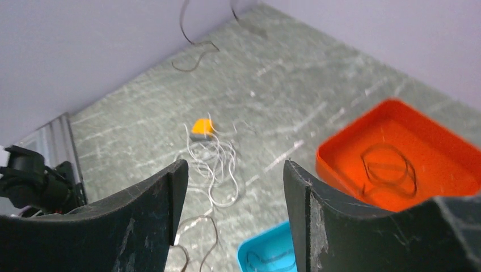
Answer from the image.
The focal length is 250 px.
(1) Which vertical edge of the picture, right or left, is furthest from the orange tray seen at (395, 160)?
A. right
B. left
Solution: B. left
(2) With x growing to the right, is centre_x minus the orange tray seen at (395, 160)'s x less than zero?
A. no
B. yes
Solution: B. yes
